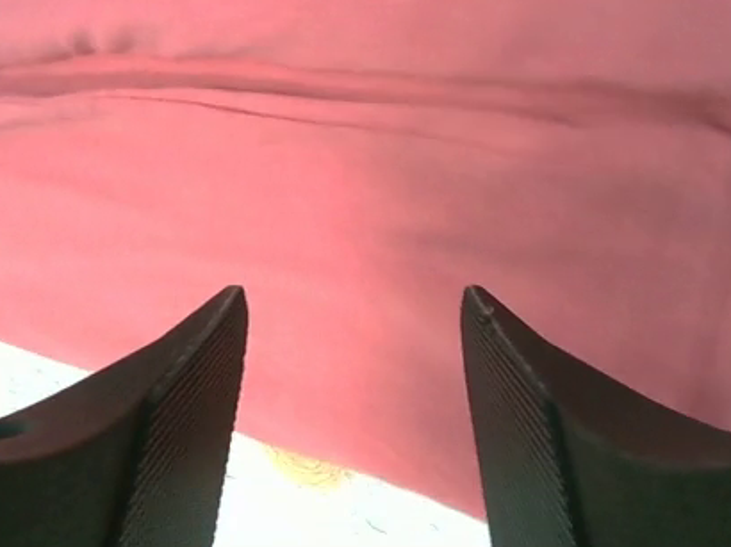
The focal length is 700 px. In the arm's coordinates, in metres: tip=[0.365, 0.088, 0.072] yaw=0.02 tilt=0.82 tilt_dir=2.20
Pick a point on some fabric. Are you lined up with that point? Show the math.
Fabric: at (344, 59)
Spot straight below the gripper: (464, 237)
Error right in the image ≈ -0.039 m
Error up in the image ≈ 0.049 m
Image right, in the arm's axes = (cos(yaw), sin(yaw)) = (cos(0.02), sin(0.02)) = (1.000, 0.020)
Image up, in the arm's axes = (-sin(yaw), cos(yaw)) = (-0.020, 1.000)
Move = error right × image right + error up × image up = -0.039 × (1.000, 0.020) + 0.049 × (-0.020, 1.000) = (-0.040, 0.048) m
Target = tip + move = (0.365, 0.088) + (-0.040, 0.048) = (0.325, 0.136) m
Distance to move = √((-0.040)² + 0.048²) = 0.062 m
Lined up (within 0.02 m)? 0.062 ≥ 0.02, so no
